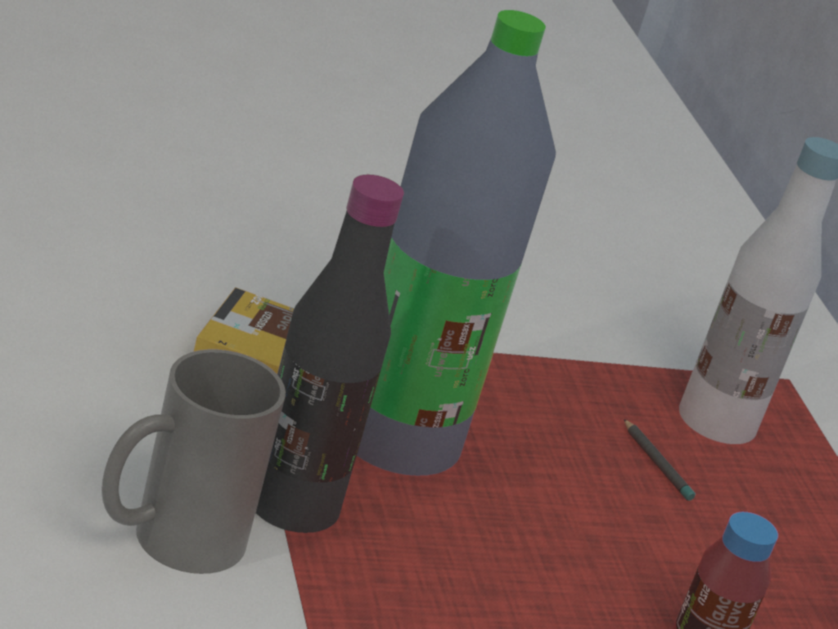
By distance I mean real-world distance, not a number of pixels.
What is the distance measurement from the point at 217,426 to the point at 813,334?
663 mm

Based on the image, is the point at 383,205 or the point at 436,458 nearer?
the point at 383,205

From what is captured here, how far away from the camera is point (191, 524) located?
111.0 centimetres

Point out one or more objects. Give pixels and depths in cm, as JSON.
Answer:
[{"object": "mug", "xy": [201, 461], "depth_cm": 108.7}]

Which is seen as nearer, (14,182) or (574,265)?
(14,182)

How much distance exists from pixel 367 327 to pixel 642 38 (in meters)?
1.505

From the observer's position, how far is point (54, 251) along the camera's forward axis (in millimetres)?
1391

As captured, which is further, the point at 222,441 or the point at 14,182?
the point at 14,182

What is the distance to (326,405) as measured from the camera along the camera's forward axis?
3.719 ft

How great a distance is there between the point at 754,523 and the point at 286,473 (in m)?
0.283

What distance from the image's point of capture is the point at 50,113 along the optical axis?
5.142 feet

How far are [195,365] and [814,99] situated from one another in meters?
1.208

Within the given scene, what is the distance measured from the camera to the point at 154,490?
111.5 cm

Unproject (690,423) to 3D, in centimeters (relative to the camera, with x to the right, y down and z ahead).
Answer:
(19.9, 7.9, 139.9)

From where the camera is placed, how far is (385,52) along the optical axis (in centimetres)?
183.9

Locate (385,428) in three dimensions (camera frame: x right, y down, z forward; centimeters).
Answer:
(-2.2, 7.5, 124.6)

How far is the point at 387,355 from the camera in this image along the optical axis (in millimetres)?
1224

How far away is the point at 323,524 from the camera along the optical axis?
118.8 centimetres
